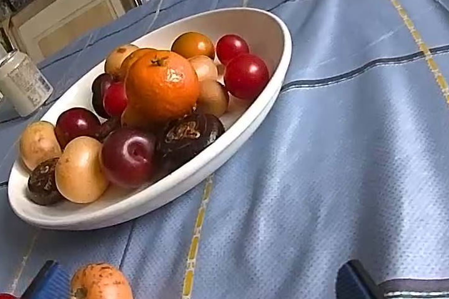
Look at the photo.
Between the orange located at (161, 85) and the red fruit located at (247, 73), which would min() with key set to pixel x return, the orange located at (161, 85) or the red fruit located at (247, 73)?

the orange

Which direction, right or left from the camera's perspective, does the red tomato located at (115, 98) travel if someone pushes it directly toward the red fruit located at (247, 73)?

right

